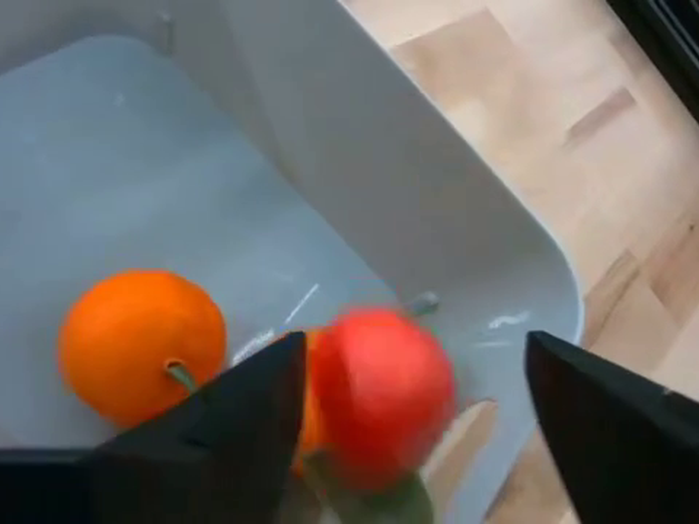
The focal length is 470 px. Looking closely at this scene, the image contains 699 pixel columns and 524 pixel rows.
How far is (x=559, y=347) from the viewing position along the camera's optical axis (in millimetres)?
93

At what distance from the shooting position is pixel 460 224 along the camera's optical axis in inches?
5.74

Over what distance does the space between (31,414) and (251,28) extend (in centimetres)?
13.7

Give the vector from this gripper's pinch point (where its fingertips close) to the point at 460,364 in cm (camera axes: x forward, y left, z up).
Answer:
(4.9, -2.1, -1.5)

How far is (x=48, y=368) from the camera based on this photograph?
5.84 inches

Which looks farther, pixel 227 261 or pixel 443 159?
pixel 227 261

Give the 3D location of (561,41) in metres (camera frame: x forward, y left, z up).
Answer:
(0.296, -0.137, 0.142)

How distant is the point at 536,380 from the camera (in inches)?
3.83

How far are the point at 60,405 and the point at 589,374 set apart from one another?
0.484ft

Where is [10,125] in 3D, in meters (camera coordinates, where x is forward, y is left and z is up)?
(0.166, 0.114, 0.046)

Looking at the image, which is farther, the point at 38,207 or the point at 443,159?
the point at 38,207

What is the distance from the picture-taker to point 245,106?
0.182m

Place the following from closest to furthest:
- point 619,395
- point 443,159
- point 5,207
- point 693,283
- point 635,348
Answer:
point 619,395
point 443,159
point 5,207
point 635,348
point 693,283

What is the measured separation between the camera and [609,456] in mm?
72

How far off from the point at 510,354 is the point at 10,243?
0.523ft

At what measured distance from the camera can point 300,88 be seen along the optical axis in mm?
157

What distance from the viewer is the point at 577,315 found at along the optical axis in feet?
0.410

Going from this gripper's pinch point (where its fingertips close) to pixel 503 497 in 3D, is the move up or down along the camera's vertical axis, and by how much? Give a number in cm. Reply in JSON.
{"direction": "down", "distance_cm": 7.7}

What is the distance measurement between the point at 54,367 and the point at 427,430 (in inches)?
4.52

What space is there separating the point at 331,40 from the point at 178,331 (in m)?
0.092

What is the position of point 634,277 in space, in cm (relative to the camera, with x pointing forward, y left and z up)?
(25.4, -16.0, -0.9)

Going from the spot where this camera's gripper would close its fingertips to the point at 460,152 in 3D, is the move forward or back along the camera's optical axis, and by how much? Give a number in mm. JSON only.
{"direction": "forward", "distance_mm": 22}

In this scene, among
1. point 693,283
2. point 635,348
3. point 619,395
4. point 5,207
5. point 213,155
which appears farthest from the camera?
point 693,283

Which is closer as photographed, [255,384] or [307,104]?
[255,384]

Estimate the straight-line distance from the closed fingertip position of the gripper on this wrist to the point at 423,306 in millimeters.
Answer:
78

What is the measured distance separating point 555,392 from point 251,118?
147 mm

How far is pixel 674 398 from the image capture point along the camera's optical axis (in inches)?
2.73
